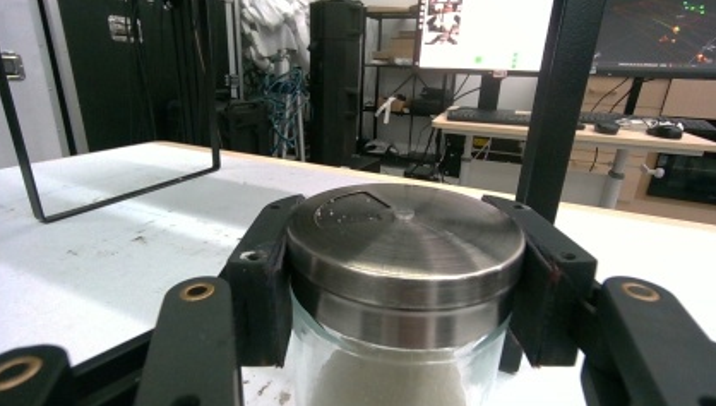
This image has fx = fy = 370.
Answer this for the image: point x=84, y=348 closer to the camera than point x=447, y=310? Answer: Nope.
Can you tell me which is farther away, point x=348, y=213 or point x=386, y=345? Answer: Point x=348, y=213, by depth.
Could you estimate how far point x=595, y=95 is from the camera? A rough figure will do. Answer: 78 inches.
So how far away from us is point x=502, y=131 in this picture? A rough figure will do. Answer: Estimated at 45 inches.
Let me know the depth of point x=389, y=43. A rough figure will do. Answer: Point x=389, y=43 sits about 119 inches away.
